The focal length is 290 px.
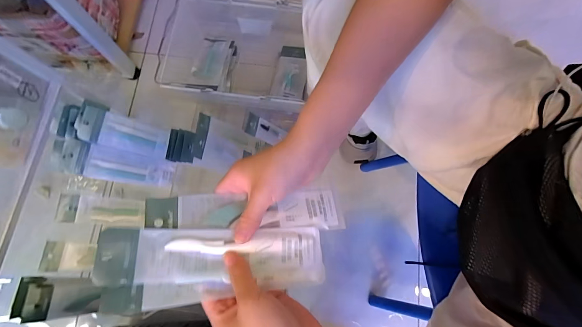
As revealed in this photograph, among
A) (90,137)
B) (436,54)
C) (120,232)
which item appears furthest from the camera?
(90,137)

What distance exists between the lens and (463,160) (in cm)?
37.4

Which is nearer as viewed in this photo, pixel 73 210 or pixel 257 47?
pixel 73 210

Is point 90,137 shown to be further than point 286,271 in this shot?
Yes

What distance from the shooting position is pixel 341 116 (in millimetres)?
264

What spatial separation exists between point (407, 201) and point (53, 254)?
742 mm

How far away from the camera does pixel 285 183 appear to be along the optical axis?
0.862 ft

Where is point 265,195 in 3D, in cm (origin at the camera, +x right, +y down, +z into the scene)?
(-2.3, 2.9, 26.3)

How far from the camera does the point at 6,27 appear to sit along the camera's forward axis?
23.51 inches

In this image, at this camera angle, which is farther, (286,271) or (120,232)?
(286,271)

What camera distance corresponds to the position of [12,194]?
2.554 feet

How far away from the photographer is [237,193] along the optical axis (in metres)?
0.297

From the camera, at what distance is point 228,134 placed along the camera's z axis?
694 millimetres

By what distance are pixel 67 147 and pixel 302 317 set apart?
0.478 m

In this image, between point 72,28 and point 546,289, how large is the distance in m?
0.873

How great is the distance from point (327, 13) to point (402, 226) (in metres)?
0.570

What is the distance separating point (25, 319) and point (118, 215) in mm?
187

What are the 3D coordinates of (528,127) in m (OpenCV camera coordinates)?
(0.272, -0.041, 0.334)

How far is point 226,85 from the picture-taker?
30.52 inches

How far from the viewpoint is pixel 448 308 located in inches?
14.85

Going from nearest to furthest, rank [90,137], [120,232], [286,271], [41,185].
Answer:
[120,232], [286,271], [90,137], [41,185]

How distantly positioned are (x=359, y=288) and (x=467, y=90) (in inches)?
20.92

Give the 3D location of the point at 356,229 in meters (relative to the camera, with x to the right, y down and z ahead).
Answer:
(0.161, 0.161, 0.713)
